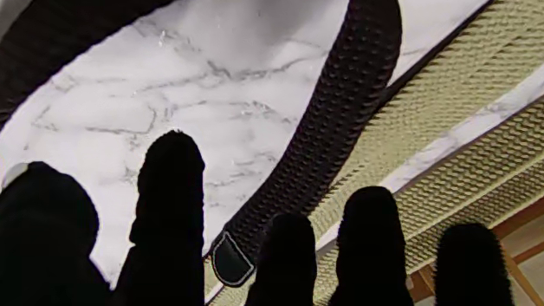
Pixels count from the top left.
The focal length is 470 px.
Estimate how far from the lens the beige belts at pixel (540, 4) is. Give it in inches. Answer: 8.5
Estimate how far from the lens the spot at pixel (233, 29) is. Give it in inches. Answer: 6.9
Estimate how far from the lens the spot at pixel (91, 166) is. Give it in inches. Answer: 8.2
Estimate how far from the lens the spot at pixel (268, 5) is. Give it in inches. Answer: 6.8
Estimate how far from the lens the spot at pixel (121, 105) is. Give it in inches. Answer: 7.3
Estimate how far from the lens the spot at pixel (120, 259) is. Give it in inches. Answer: 10.9
